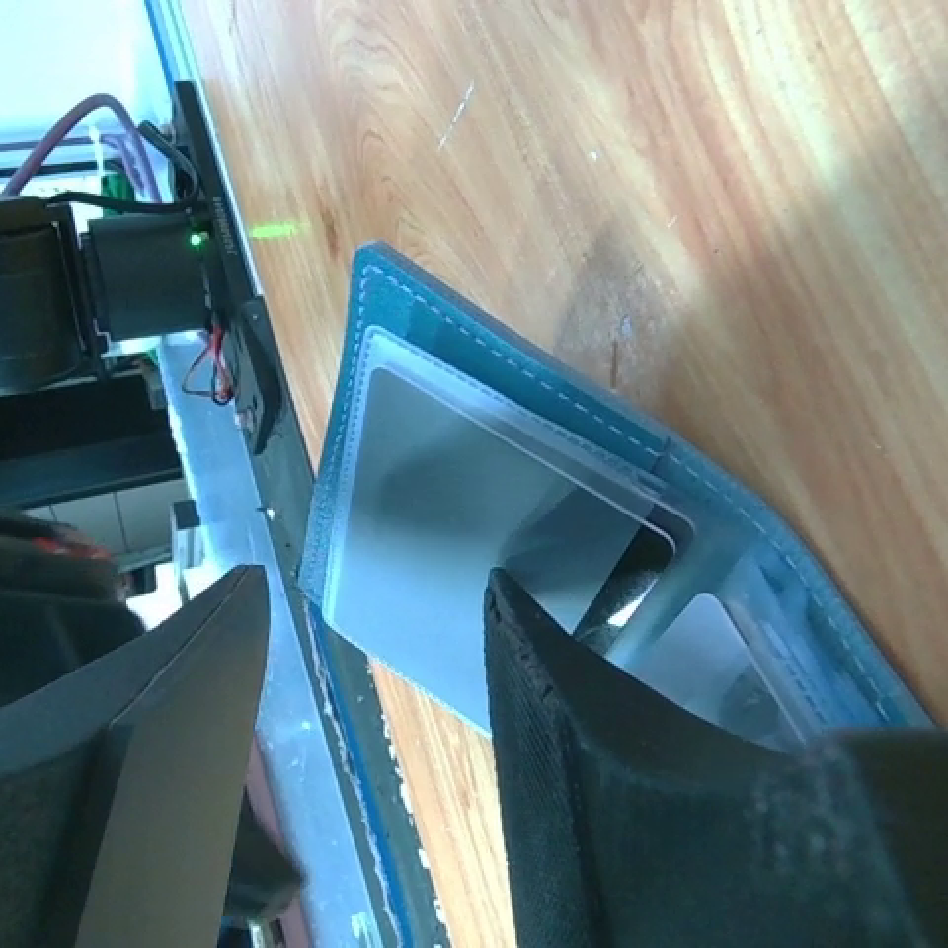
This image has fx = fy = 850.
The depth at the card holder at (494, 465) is 132 mm.
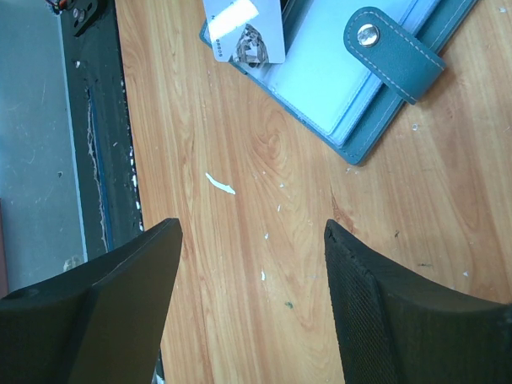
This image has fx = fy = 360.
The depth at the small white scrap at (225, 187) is 257 mm.
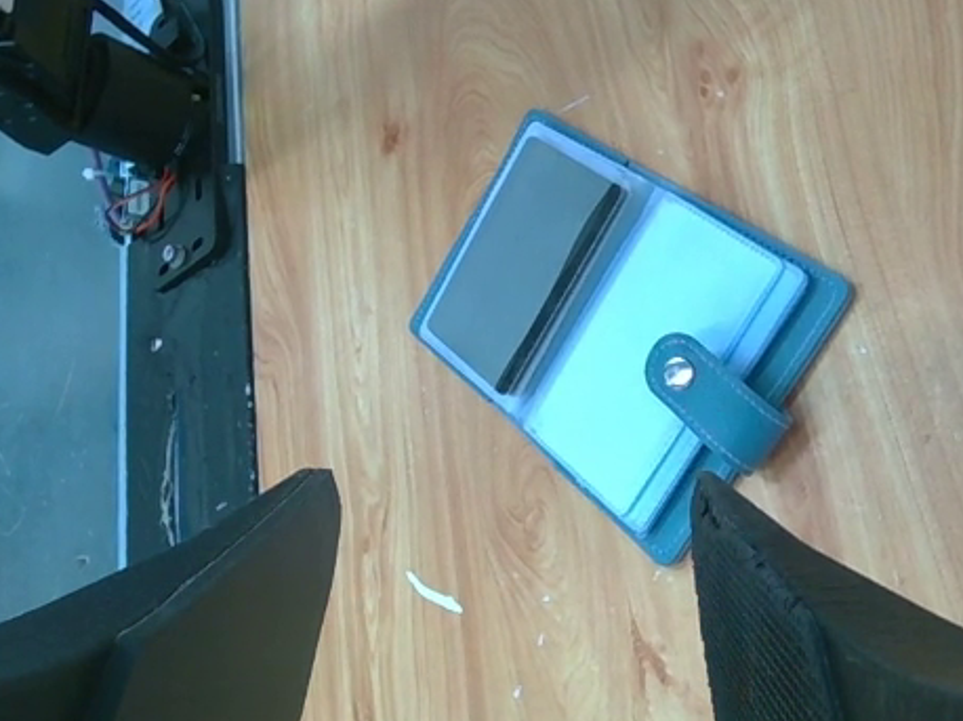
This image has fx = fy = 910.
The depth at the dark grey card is 331 mm.
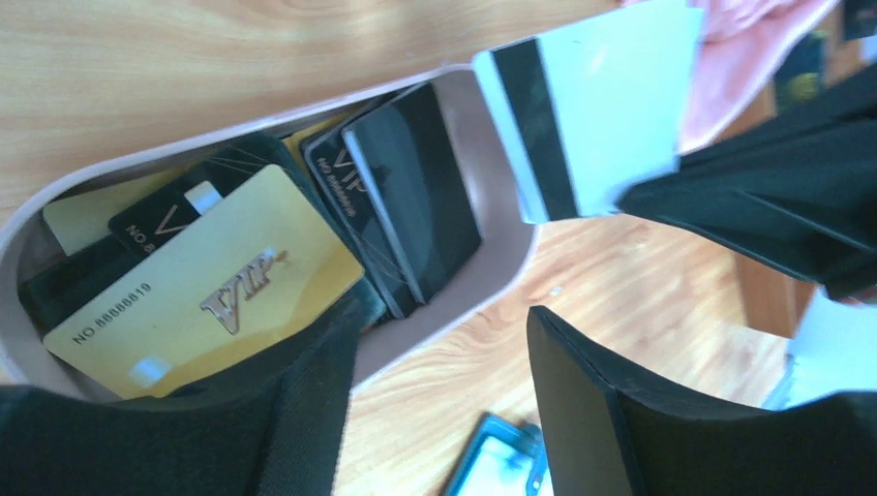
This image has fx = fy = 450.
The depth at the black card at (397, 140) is 182 mm.
